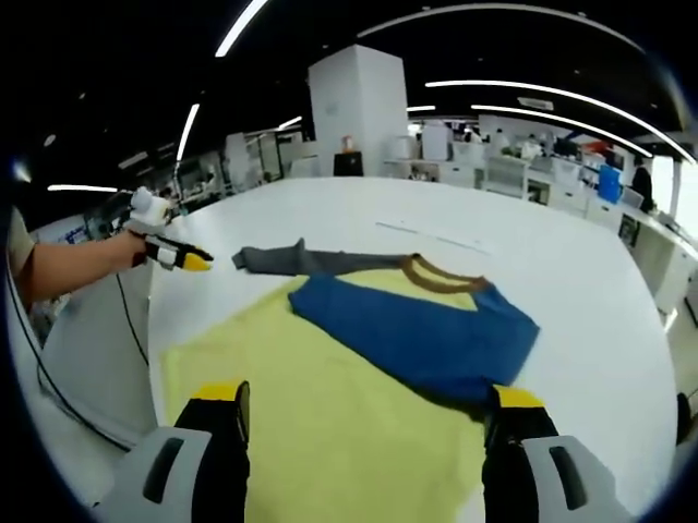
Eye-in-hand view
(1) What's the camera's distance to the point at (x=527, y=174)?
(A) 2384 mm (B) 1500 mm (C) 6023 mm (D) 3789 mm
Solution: (B)
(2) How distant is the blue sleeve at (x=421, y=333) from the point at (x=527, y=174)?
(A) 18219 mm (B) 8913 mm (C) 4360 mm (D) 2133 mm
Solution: (D)
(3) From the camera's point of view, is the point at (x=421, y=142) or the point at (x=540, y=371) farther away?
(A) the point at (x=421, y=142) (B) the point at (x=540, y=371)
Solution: (A)
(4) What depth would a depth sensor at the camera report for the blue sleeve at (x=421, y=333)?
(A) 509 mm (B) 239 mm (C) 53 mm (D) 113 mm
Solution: (B)
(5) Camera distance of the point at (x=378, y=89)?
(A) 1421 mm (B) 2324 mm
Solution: (B)
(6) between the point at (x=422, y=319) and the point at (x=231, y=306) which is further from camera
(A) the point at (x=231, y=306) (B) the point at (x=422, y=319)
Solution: (A)
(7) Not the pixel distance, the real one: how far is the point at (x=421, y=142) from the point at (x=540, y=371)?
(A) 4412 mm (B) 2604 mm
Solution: (B)
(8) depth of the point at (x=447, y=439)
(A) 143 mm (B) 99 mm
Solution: (A)
